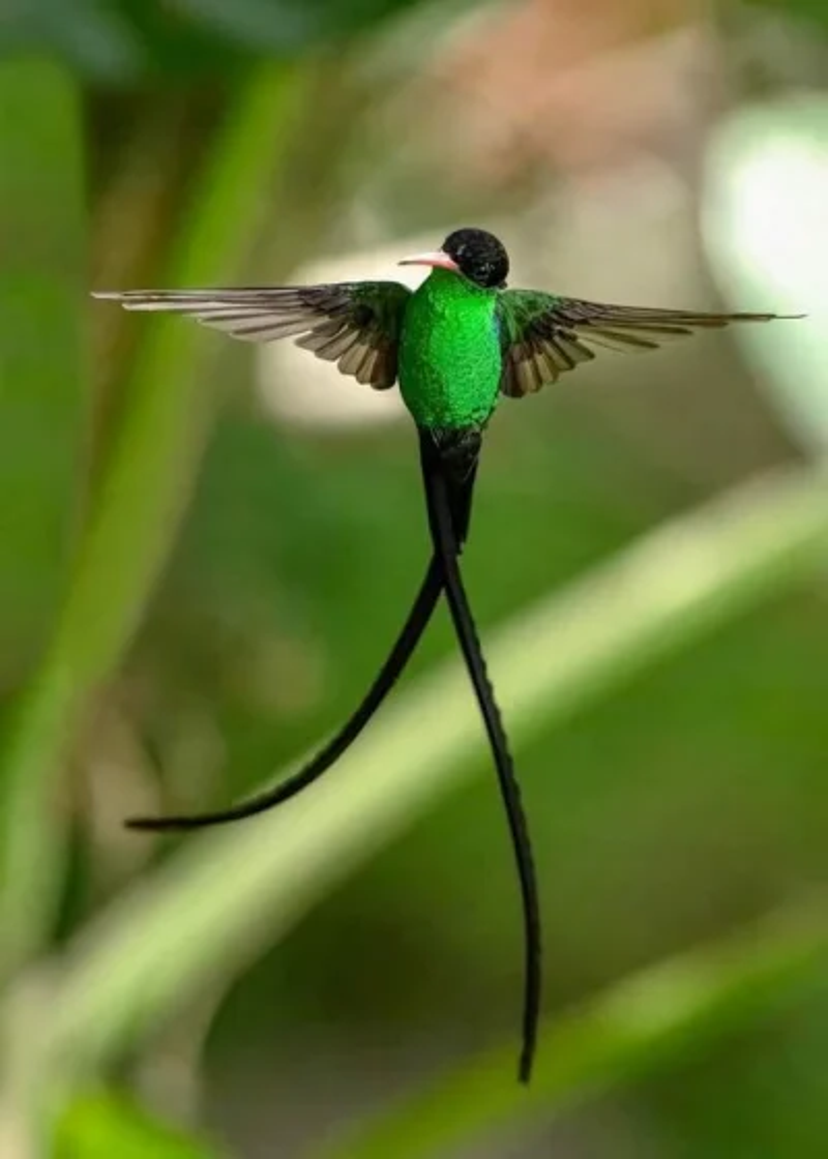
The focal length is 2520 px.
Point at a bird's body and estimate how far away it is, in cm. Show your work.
Location: (448, 417)
Opposite edges: (460, 230), (522, 1075)
Span in the image = sqrt((522 - 460)**2 + (1075 - 230)**2) = 847 px
Physical span ~ 21.5 cm
Depth = focal length * physical span / span in the image = 2520 * 21.5 / 847 = 64.0 cm
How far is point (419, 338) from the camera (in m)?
0.64
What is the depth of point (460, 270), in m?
0.62
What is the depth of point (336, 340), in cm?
64.9
